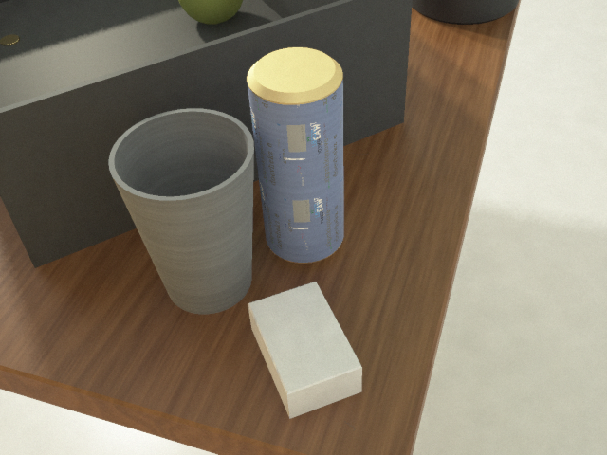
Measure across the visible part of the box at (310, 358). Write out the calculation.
Actual span ≈ 7.0 cm
Edge pixels: (283, 292), (329, 402)
Apparent span = √((329 - 283)² + (402 - 292)²) = 119 px
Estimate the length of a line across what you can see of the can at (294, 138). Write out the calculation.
Actual span ≈ 13.7 cm
Edge pixels: (294, 47), (296, 262)
Apparent span = √((296 - 294)² + (262 - 47)²) = 215 px
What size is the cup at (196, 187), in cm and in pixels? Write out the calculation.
Actual span ≈ 12.2 cm
Edge pixels: (161, 113), (246, 292)
Apparent span = √((246 - 161)² + (292 - 113)²) = 198 px
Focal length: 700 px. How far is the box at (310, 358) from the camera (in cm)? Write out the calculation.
Distance = focal length · actual span / apparent span = 700 · 7.0 / 119 = 41.2 cm
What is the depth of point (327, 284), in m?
0.449
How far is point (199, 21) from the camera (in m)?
0.670
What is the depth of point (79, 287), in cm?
45.7
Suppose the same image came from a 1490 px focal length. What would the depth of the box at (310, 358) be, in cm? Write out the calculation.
Distance = focal length · actual span / apparent span = 1490 · 7.0 / 119 = 87.6 cm
